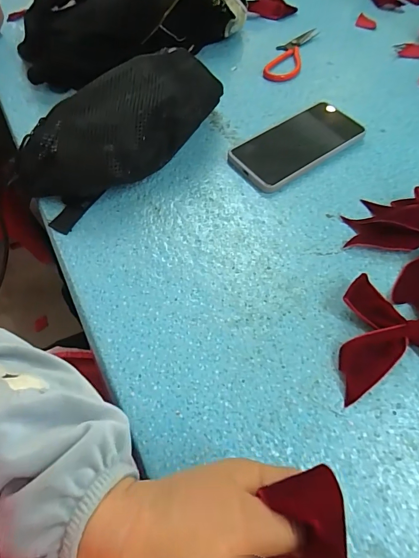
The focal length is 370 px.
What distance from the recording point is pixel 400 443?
0.30 meters

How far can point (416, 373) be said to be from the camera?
1.061 ft

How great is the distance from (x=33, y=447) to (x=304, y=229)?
0.984 ft

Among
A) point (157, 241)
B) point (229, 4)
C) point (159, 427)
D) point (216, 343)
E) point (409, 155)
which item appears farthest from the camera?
point (229, 4)

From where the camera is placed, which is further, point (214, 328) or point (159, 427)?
point (214, 328)

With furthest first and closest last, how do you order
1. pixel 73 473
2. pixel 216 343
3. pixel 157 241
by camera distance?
pixel 157 241 → pixel 216 343 → pixel 73 473

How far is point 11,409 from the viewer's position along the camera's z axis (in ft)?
0.70

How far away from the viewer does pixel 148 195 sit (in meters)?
0.41

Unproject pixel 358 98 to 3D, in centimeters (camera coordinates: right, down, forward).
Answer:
(20.2, -24.6, 49.0)

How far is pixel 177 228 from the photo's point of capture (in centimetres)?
38.9

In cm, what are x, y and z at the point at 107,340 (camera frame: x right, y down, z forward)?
(-8.9, 5.1, 32.9)

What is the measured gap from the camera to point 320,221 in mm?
396

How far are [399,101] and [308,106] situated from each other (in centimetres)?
13.0

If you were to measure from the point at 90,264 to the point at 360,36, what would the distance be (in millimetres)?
573

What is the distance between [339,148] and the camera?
436 mm

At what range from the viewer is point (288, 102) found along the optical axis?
1.605 feet

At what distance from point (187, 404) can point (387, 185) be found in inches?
12.53

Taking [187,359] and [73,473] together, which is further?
[187,359]

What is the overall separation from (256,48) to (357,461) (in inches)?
21.72

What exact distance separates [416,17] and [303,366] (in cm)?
64.8

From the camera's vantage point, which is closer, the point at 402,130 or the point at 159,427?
the point at 159,427

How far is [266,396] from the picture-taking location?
1.021 ft

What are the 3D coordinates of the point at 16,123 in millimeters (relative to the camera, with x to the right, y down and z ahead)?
(-258, -208, 464)
